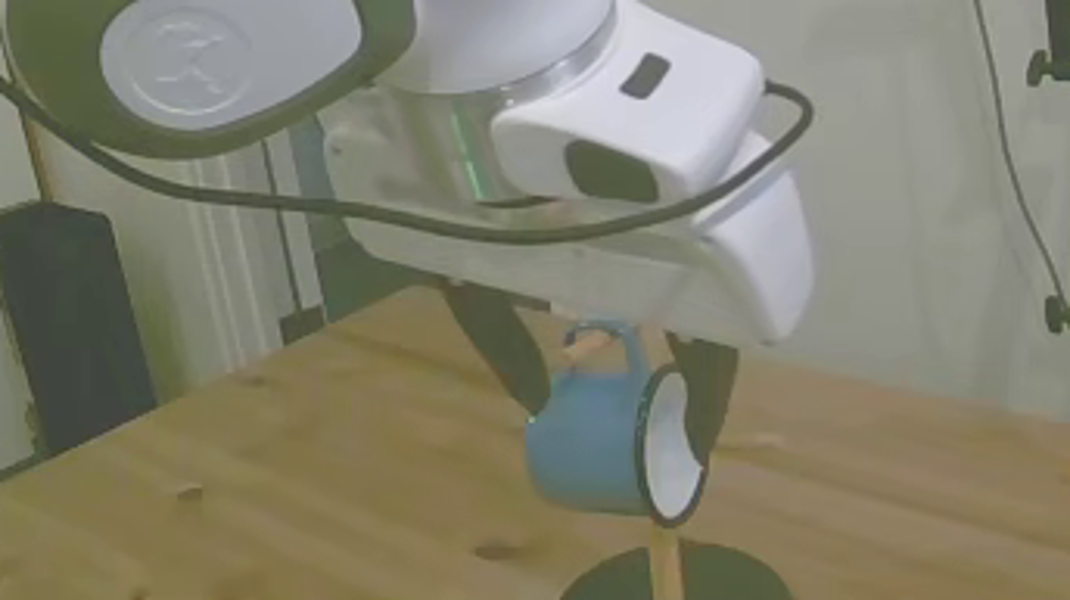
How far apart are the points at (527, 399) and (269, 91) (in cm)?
25.8
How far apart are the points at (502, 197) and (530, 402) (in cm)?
16.0
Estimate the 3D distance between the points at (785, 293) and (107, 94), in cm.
23.0
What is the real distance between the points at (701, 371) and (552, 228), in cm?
8.6
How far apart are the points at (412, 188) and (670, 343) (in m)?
0.119
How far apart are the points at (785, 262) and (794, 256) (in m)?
0.007
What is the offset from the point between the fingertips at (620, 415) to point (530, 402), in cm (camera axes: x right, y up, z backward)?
-4.1, 0.4, -0.8
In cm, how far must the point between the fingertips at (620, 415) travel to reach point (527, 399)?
4.4
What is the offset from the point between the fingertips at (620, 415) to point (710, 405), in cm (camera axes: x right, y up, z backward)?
3.7, 1.4, 4.8
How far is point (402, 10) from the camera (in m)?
0.356
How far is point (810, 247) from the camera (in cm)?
44.5
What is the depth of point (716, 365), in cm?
49.8
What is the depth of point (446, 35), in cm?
38.1
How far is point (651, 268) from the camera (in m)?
0.445
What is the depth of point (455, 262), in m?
0.504
